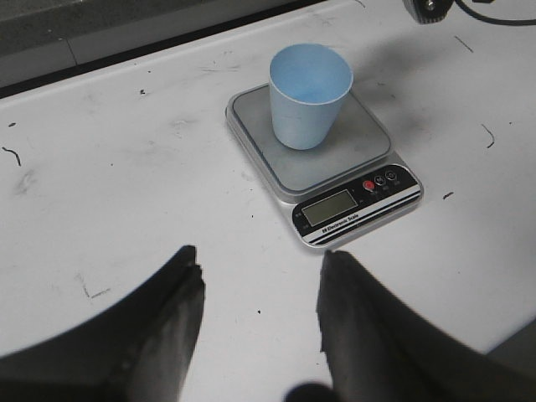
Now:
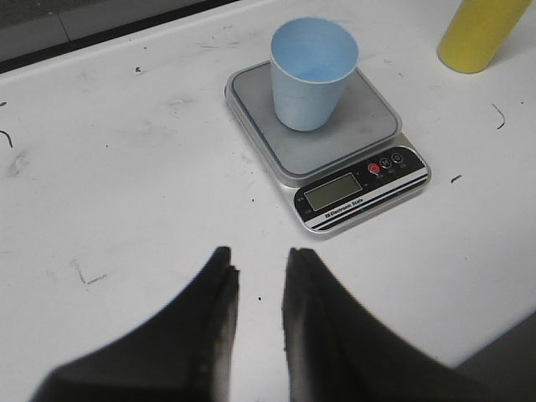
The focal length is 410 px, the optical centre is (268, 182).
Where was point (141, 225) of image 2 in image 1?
[144, 240]
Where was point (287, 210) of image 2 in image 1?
[286, 226]
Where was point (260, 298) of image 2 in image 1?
[259, 311]
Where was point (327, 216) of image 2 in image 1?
[324, 231]
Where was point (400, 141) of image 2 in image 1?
[394, 160]
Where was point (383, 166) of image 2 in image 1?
[378, 183]
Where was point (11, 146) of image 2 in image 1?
[19, 164]
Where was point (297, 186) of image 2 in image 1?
[295, 202]
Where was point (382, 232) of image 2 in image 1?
[377, 247]
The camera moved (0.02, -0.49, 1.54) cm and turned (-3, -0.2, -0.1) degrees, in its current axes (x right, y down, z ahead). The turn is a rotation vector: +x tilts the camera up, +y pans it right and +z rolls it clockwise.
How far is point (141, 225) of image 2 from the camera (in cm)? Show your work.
Match in image 1: (144, 240)
Lens distortion: small
Corrected for the turn = (144, 240) rotated by (3, 0.2, 0.1) degrees = (146, 218)
Disparity in y = 218 - 225 = -7 px, too small to triangulate
Depth: about 38.8 cm
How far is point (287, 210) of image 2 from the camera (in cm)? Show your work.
Match in image 1: (286, 226)
Lens distortion: small
Corrected for the turn = (286, 226) rotated by (3, 0.2, 0.1) degrees = (287, 204)
Disparity in y = 204 - 210 = -6 px, too small to triangulate
Depth: about 40.4 cm
